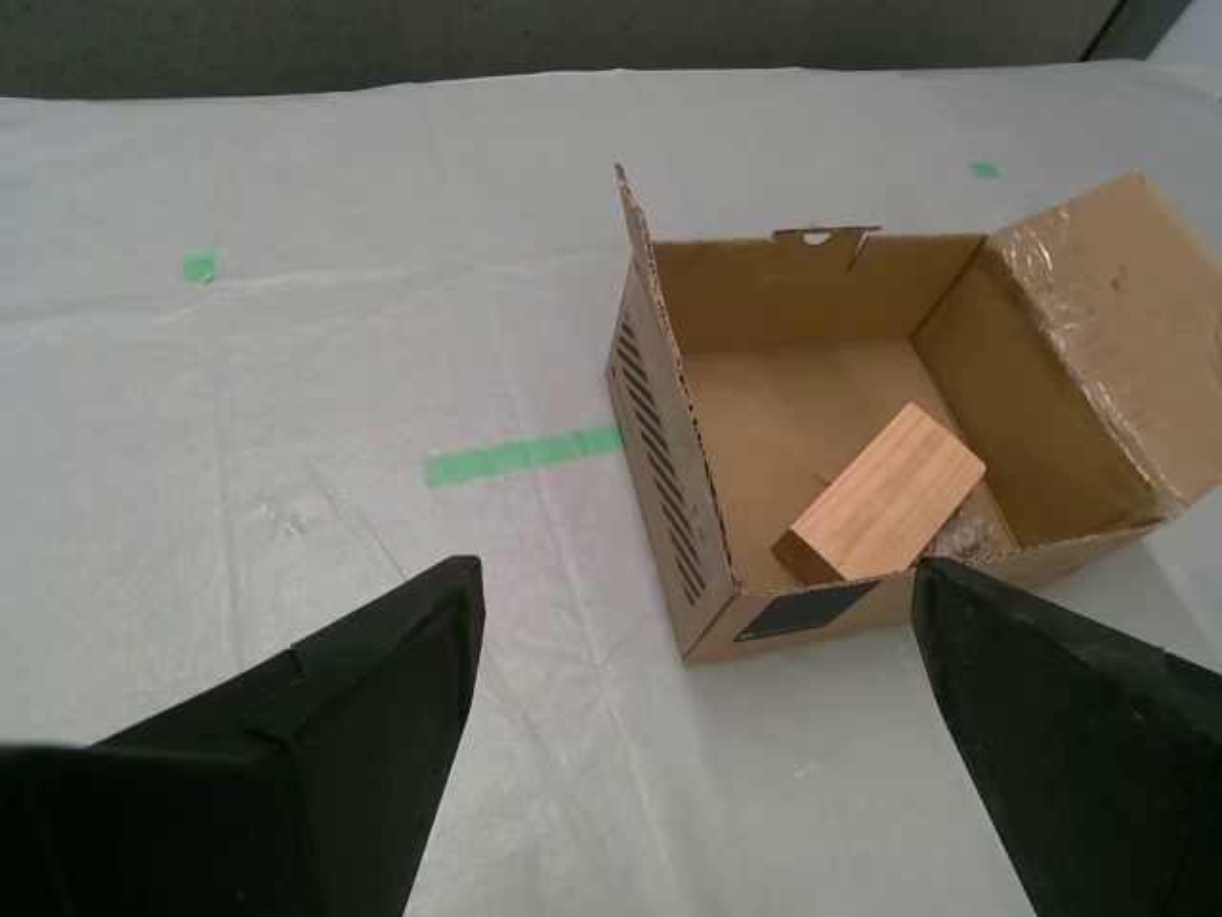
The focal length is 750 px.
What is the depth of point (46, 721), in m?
0.330
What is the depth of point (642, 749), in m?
0.373
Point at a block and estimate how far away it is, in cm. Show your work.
Location: (871, 524)
Endpoints: (842, 474), (921, 549)
Span in the image = √((921 - 842)² + (549 - 474)²) = 109 px
True span ≈ 5.9 cm
Depth = focal length · true span / span in the image = 750 · 5.9 / 109 = 40.6 cm
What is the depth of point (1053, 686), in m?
0.075
